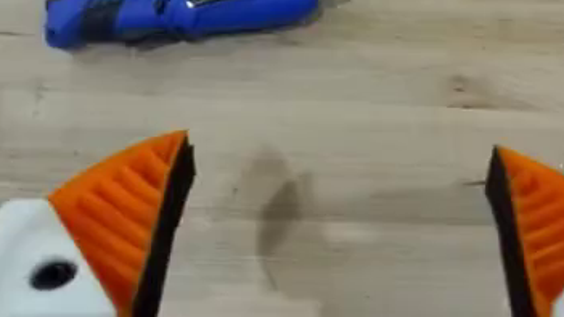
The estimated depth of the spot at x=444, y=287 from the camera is 0.444 m.
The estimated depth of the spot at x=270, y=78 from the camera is 0.469 m.
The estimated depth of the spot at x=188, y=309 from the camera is 0.446 m.
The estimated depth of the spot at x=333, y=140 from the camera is 0.461 m.
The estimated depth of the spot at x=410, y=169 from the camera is 0.457 m.
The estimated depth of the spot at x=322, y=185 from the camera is 0.456 m.
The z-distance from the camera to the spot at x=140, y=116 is 0.466 m.
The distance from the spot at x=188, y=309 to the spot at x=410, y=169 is 0.196 m.
